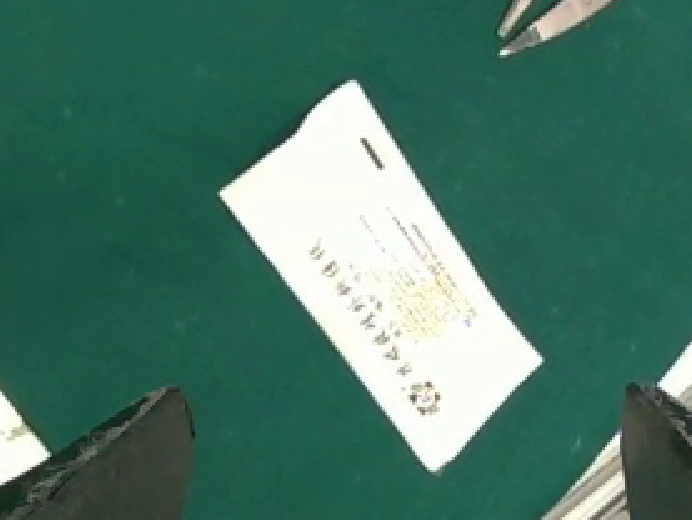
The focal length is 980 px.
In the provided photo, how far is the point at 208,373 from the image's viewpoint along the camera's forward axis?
0.300 meters

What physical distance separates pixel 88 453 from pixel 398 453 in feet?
0.755

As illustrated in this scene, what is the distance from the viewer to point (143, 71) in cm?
28.4

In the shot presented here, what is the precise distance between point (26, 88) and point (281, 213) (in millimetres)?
82

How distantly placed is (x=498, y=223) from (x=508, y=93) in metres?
0.048

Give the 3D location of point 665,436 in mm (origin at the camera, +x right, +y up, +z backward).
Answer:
(40, -22, -118)

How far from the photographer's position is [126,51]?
28.2 cm

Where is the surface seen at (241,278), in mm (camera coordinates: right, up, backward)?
(-31, -6, -304)

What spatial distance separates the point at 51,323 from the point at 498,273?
0.159 metres

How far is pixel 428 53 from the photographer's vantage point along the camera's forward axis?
336 millimetres

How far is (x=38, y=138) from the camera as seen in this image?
27.1cm

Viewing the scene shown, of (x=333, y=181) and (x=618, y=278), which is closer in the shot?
(x=333, y=181)

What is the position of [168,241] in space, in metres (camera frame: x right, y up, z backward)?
(-0.051, 0.006, -0.291)

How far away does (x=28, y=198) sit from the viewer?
271mm

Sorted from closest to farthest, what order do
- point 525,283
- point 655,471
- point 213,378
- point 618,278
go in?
1. point 655,471
2. point 213,378
3. point 525,283
4. point 618,278

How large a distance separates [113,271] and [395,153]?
10.0 cm

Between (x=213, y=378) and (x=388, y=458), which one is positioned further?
(x=388, y=458)

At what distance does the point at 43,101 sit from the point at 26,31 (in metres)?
0.019

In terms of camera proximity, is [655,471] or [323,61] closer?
[655,471]

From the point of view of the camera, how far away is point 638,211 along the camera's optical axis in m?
0.395

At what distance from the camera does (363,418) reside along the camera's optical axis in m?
0.329

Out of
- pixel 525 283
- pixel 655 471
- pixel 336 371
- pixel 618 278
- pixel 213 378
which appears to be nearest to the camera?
pixel 655 471

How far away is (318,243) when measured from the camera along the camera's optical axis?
0.314m
